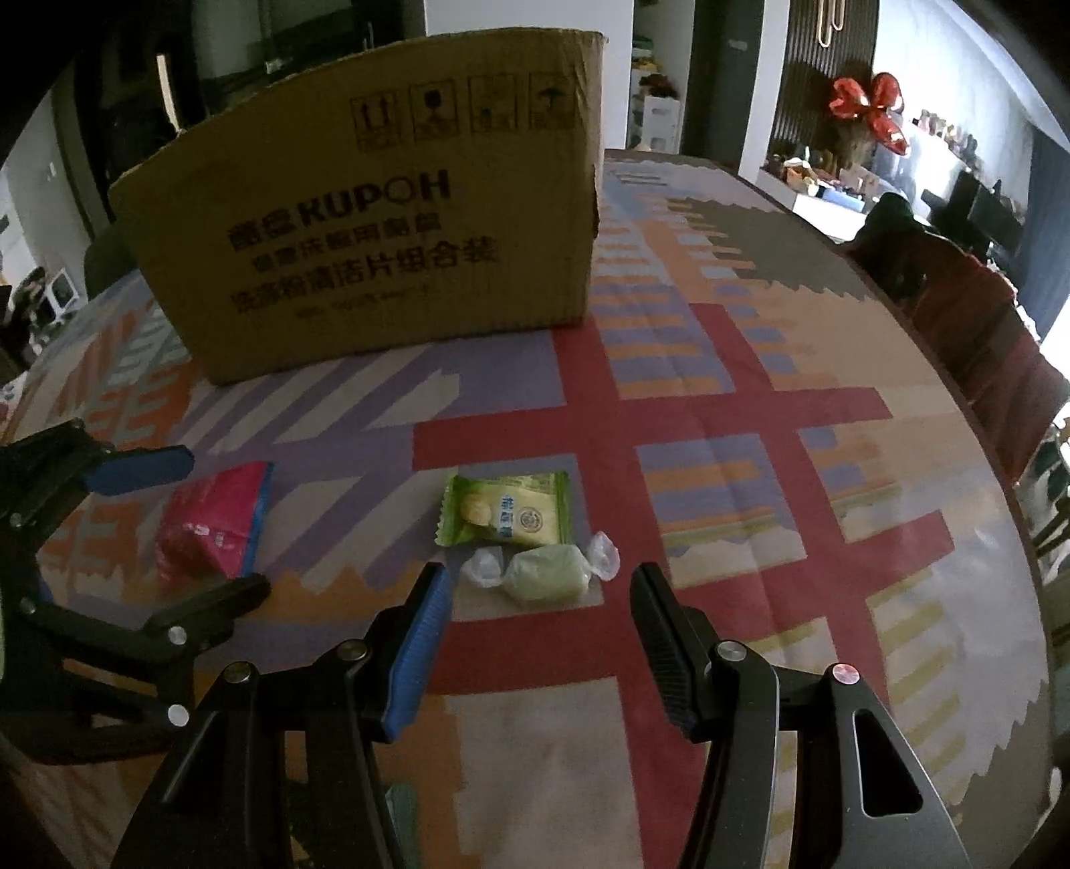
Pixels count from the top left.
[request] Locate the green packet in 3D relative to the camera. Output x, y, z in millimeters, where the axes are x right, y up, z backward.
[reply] (-5, -18, -143)
